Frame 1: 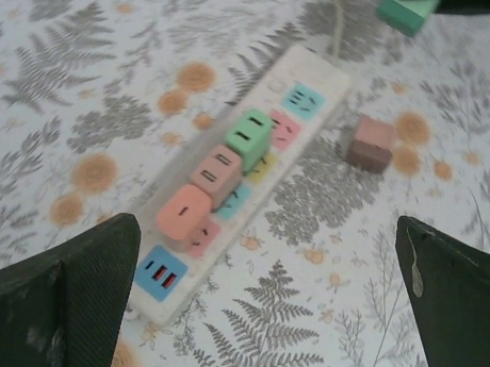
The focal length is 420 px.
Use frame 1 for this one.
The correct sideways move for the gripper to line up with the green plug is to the right.
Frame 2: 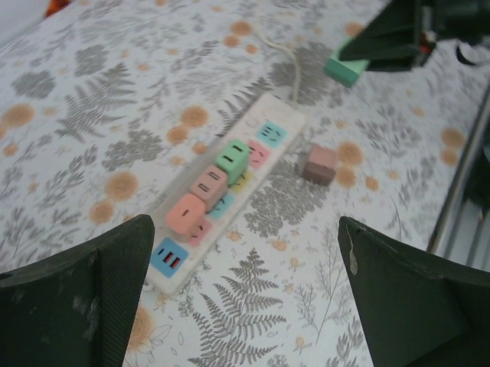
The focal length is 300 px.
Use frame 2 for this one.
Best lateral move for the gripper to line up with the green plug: right.
